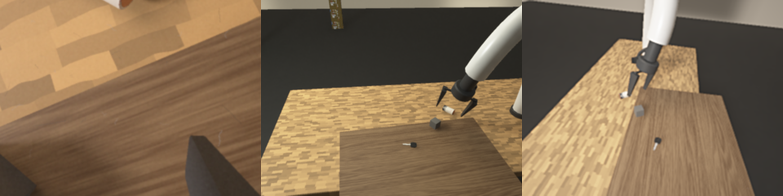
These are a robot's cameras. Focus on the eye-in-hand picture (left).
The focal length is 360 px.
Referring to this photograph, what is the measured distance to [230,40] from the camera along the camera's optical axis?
0.146 meters

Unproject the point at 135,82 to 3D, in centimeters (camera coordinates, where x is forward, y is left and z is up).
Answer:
(15.8, -0.2, 0.7)

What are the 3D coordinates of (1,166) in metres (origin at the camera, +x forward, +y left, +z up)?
(0.173, 0.062, -0.033)

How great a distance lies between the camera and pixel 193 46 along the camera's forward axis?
0.150 meters

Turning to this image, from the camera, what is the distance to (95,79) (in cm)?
16.3

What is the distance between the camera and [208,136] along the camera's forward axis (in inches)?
6.10

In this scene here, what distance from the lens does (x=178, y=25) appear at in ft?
0.496

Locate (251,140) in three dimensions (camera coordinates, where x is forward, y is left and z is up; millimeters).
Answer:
(151, -50, -18)

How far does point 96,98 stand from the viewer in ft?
0.536

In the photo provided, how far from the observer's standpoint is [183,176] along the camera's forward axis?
0.527ft

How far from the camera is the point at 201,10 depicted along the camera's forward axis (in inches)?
5.83

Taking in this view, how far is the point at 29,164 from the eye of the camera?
0.177 m
